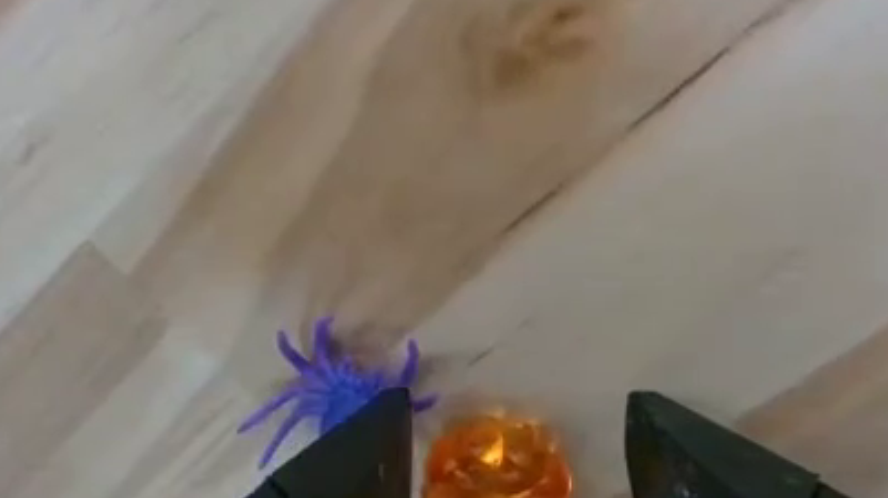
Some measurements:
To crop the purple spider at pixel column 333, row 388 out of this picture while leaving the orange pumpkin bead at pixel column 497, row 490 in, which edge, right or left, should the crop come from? left
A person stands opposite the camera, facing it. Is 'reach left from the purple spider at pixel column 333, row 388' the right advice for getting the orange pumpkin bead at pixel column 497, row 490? yes
